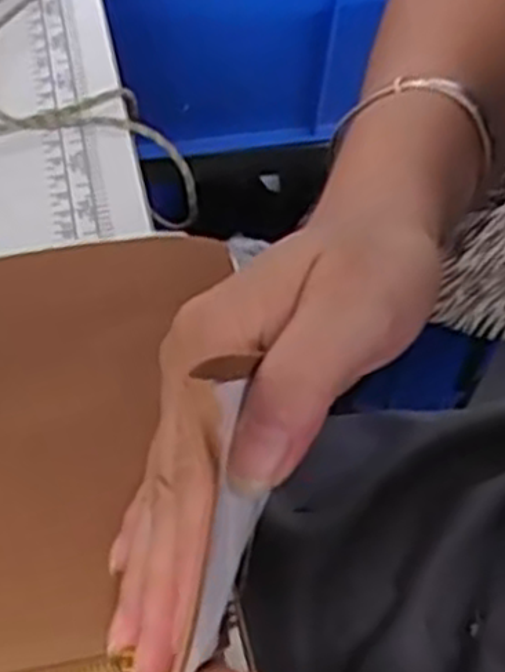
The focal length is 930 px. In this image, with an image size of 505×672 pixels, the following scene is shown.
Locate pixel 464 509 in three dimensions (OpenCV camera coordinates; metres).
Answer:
(0.104, 0.088, 0.477)

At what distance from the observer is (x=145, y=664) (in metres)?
0.239

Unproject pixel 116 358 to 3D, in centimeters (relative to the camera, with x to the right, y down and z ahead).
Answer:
(-4.9, 0.8, 32.9)

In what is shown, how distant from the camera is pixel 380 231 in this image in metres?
0.283

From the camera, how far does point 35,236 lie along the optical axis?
0.363 meters

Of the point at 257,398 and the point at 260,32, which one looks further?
the point at 260,32

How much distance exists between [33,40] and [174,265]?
14.2 cm

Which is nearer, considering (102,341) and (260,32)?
(102,341)

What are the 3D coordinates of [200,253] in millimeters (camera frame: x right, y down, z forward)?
(-21, -31, 363)

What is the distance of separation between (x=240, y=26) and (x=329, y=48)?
6.8 centimetres

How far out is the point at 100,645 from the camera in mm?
267

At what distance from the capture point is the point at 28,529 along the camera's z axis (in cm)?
29.1

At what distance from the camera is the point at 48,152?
390mm

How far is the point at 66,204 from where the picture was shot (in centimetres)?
37.5

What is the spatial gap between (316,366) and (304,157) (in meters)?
0.584

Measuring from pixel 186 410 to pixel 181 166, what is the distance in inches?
7.11

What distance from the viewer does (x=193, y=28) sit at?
663mm

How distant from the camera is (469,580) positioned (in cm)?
45.7

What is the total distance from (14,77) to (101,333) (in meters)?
0.142

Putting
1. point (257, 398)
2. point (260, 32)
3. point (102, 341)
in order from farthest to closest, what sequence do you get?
point (260, 32) → point (102, 341) → point (257, 398)

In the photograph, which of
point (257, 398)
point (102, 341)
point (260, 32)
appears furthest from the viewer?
point (260, 32)

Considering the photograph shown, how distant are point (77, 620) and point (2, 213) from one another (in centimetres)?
17.4

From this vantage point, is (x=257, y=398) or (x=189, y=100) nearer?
(x=257, y=398)
